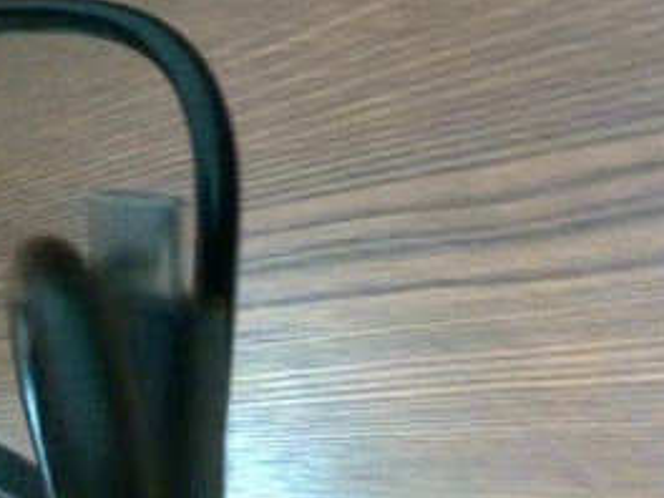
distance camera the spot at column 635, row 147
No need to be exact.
Looks like 177 millimeters.
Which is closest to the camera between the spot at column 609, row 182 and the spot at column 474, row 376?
Looks like the spot at column 609, row 182.
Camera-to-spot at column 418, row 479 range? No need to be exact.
About 234 millimeters.
